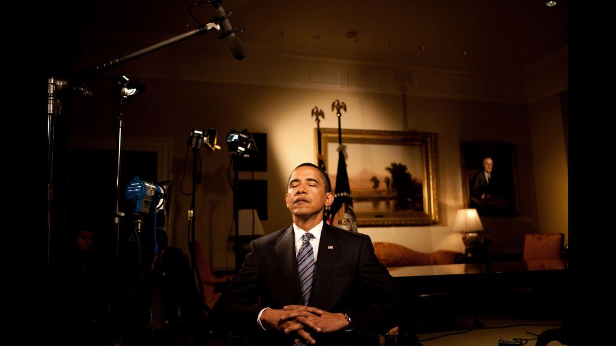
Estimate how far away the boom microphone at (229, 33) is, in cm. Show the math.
Opposite edges: (220, 0), (235, 59)
Real span across the view ≈ 37.2 cm
Apparent span = √((235 − 220)² + (59 − 0)²) = 61 px
Focal length ≈ 420 px
Distance = focal length × real span / apparent span = 420 × 37.2 / 61 = 256.1 cm
